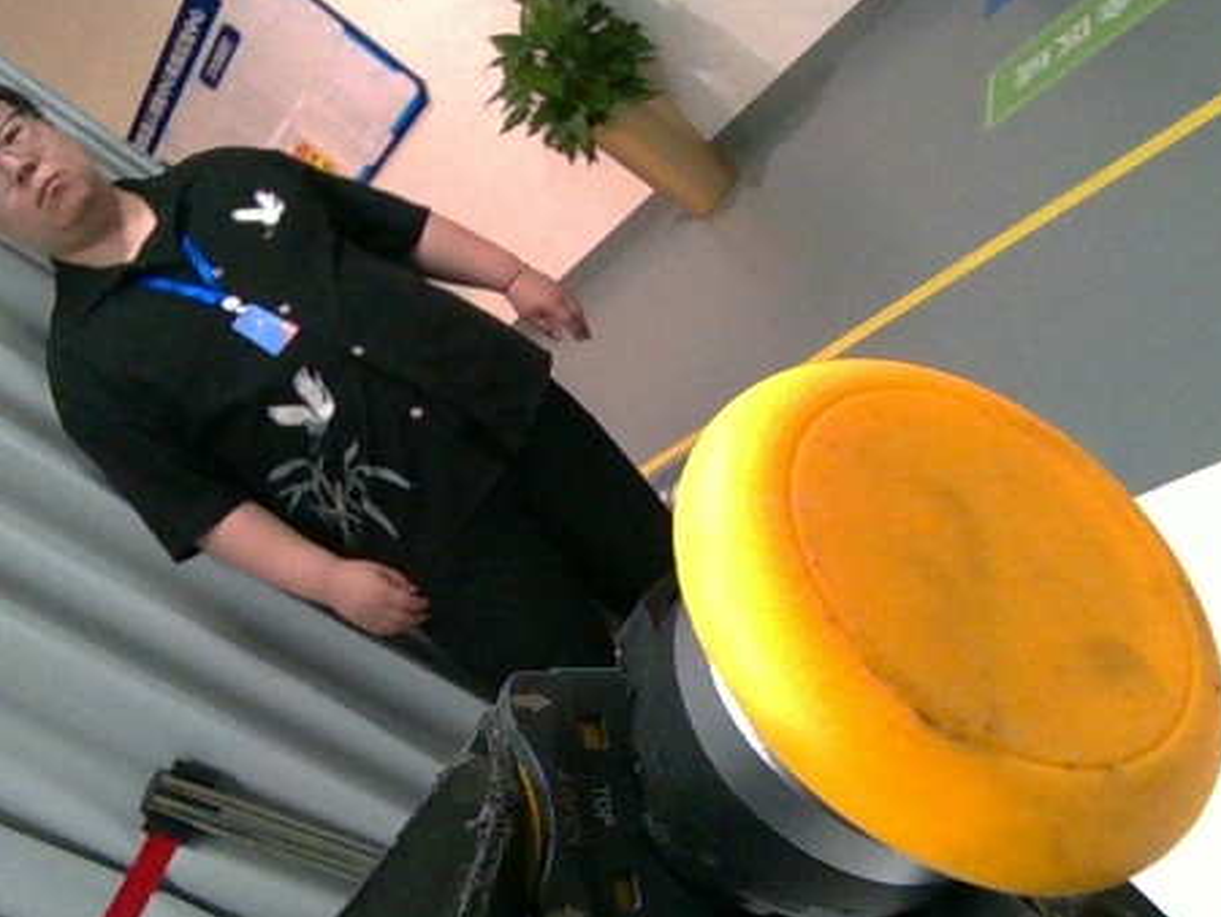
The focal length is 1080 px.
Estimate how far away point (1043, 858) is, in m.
0.064
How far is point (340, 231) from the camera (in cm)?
135.8
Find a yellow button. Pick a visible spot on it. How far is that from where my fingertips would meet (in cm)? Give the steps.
Where the fingertips would meet: at (692, 746), depth ~ 10.0 cm
Yellow button: at (945, 628), depth ~ 6.7 cm
Forward = object depth - fingertip depth = 6.7 - 10.0 = -3.3 cm
Right of the fingertips ~ 1.3 cm
Down from the fingertips ~ -1.5 cm
Total distance = sqrt(forward**2 + right**2 + down**2) = sqrt((-3.3)**2 + 1.3**2 + (-1.5)**2) = 3.9 cm
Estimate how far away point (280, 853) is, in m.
1.540
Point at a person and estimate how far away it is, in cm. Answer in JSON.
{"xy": [283, 411], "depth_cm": 126.4}
